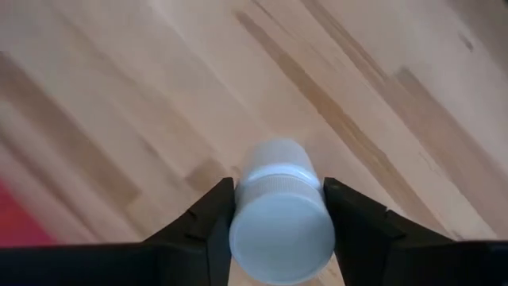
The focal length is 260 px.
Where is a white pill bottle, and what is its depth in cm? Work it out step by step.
Position in the image: (281, 231)
Opposite edges: (231, 227), (323, 200)
Size in the image = sqrt((323 - 231)^2 + (227 - 200)^2) = 96 px
Actual size: about 3.1 cm
Distance from the camera = focal length * actual size / size in the image = 260 * 3.1 / 96 = 8.4 cm
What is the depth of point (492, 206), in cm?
20.3
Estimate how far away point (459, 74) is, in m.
0.185
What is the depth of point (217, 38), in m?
0.208
